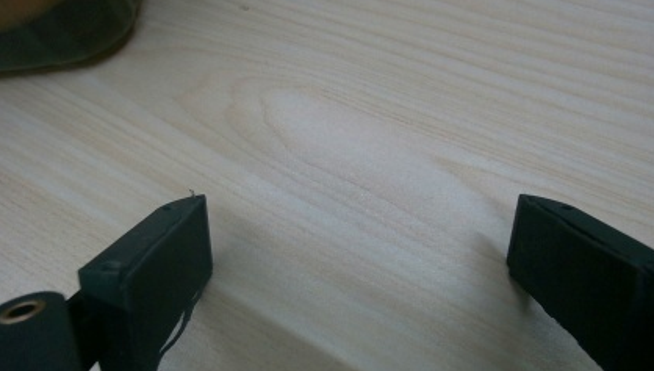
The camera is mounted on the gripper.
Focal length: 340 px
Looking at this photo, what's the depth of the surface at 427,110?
12.8 centimeters
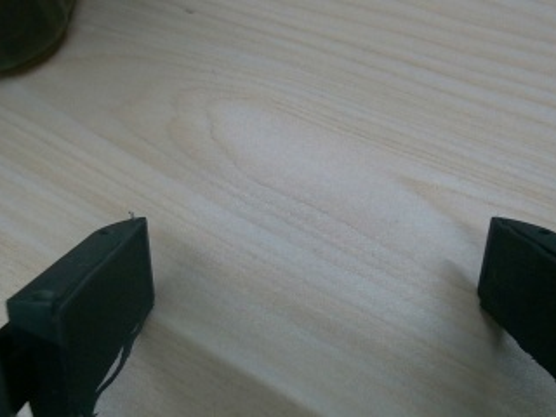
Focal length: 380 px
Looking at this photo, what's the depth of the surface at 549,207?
11.2 centimeters
